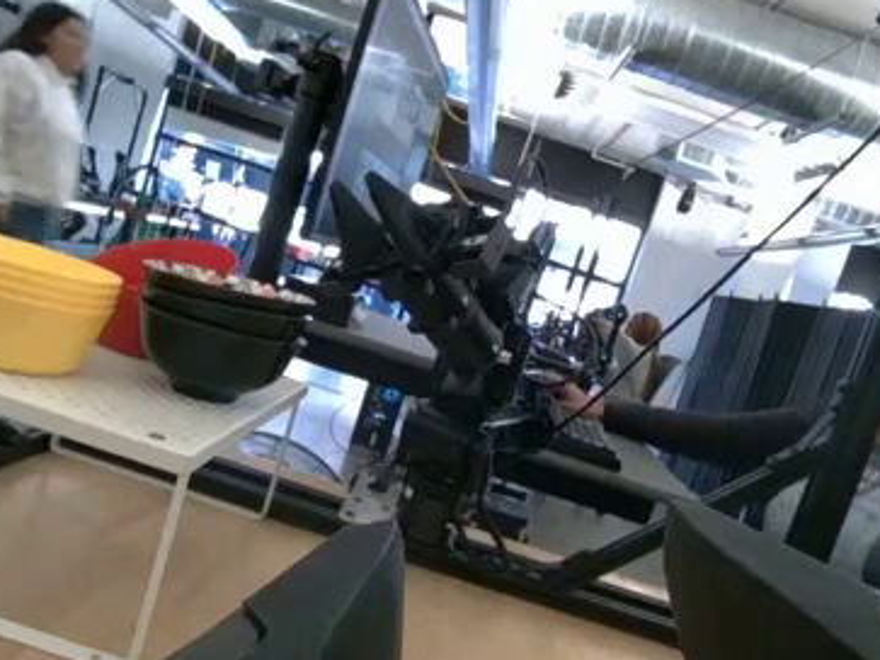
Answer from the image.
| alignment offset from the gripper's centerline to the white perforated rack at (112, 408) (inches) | 8.3 left, 4.3 down |
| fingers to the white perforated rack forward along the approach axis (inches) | 12.9 |
